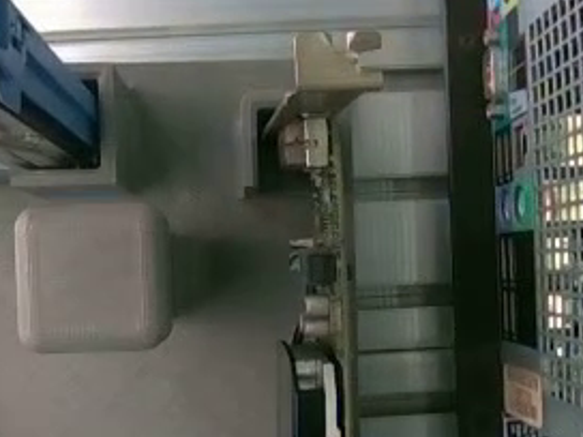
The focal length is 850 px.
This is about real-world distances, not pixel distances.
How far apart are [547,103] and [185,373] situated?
0.504 ft

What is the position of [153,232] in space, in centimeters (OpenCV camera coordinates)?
(-2.7, 0.3, 16.5)

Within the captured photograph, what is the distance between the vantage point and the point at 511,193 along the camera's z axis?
0.28m

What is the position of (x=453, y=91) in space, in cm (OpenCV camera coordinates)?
(5.6, -4.3, 29.6)

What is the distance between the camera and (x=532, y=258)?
259mm

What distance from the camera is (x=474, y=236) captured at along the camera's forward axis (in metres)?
0.29

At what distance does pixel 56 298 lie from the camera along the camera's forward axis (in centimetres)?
16.2

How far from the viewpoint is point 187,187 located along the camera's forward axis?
30.5cm

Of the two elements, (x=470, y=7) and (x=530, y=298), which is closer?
(x=530, y=298)

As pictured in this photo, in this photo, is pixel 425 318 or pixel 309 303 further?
pixel 425 318

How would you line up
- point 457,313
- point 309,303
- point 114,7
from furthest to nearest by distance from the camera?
point 114,7, point 457,313, point 309,303

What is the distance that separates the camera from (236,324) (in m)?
0.30

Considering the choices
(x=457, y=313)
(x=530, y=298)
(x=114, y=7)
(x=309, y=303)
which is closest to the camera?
(x=309, y=303)

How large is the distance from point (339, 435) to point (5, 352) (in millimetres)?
138

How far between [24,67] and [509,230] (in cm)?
16.3

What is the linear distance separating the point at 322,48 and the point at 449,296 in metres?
0.15

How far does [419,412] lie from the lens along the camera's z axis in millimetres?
308

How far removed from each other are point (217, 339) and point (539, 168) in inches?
4.98

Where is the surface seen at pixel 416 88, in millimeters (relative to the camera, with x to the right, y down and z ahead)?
(46, -47, 315)

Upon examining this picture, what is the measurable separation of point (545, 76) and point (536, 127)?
1.6cm

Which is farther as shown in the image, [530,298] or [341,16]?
[341,16]

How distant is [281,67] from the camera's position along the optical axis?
30.8 centimetres

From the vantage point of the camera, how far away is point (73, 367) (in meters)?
0.30
